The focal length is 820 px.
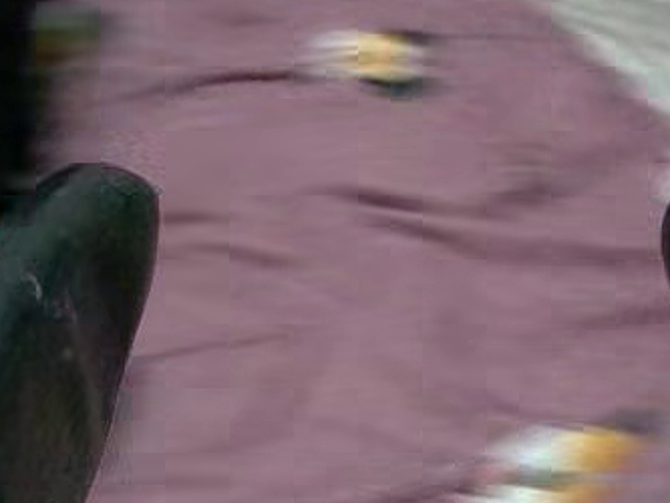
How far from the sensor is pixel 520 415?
0.43 m

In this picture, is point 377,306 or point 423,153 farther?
point 423,153

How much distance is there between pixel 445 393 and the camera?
1.465ft

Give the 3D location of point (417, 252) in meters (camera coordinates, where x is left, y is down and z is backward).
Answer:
(-0.053, 0.000, -0.531)

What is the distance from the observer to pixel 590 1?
86.5cm

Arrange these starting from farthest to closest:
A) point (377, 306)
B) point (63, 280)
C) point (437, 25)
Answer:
1. point (437, 25)
2. point (377, 306)
3. point (63, 280)

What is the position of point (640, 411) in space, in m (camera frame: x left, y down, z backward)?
(-0.152, 0.079, -0.411)

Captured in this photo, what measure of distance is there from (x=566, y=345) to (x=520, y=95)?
10.75 inches

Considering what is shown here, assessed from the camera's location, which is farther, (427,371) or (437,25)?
(437,25)

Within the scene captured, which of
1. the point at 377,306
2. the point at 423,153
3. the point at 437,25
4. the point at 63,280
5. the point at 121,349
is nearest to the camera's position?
the point at 63,280

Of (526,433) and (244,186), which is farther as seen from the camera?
(244,186)

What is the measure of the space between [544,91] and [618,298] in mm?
241

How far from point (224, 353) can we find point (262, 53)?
34.7 centimetres

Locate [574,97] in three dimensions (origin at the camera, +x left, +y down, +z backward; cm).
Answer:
(-20.1, -12.9, -67.2)

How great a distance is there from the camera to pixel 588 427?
41.1 centimetres

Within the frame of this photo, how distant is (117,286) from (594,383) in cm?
38.8

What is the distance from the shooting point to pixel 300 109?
2.153 ft

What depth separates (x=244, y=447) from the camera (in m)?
0.42

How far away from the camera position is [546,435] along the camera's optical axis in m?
0.41

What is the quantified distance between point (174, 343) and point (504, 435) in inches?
7.35

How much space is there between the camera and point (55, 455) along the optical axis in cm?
7.6

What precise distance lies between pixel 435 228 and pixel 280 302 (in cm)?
11.8

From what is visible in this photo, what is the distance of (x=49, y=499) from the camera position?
0.07 meters
